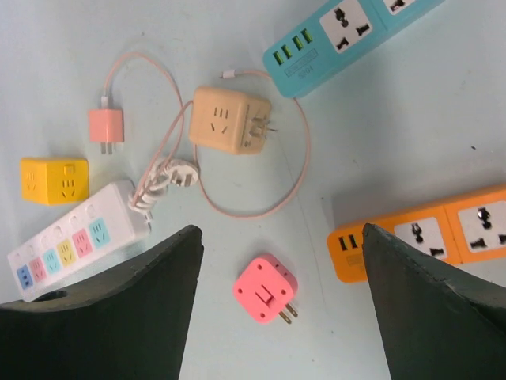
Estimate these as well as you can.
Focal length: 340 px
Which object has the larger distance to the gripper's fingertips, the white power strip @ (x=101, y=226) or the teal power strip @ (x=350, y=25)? The white power strip
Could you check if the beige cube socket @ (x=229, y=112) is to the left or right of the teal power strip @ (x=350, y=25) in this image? Left
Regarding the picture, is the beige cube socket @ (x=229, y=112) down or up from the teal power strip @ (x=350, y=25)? Down
